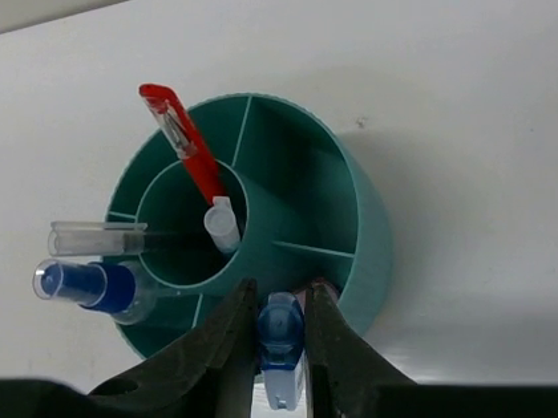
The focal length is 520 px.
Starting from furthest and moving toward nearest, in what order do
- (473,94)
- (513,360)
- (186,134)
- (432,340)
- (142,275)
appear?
(473,94) > (432,340) > (513,360) > (142,275) > (186,134)

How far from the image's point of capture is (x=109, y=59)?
1.527 feet

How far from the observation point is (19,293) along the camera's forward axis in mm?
439

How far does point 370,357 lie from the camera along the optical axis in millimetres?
90

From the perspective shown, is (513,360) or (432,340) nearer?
(513,360)

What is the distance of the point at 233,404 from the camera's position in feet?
0.296

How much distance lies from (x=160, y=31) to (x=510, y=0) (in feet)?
0.904

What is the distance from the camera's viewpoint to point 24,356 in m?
0.419

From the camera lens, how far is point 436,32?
0.342m

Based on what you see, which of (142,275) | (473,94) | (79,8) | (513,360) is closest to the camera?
(142,275)

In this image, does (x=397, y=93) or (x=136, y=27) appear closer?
(x=397, y=93)

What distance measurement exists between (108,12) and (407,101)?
0.975ft

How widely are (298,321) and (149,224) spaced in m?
0.143

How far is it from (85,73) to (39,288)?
30.8 centimetres

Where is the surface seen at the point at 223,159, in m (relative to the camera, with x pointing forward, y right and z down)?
(0.322, -0.033, -0.030)

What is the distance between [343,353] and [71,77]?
45.9 centimetres

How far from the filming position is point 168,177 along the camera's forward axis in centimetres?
25.3

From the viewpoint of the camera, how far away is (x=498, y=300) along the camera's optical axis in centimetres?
28.3

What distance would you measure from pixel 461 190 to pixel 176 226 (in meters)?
0.168

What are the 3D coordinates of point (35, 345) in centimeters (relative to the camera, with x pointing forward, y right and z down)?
(41.7, -19.4, 10.9)

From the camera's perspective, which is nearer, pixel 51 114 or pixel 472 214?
pixel 472 214

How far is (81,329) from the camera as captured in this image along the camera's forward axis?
40.1cm

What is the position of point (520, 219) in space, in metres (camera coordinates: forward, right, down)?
(0.290, 0.137, 0.006)
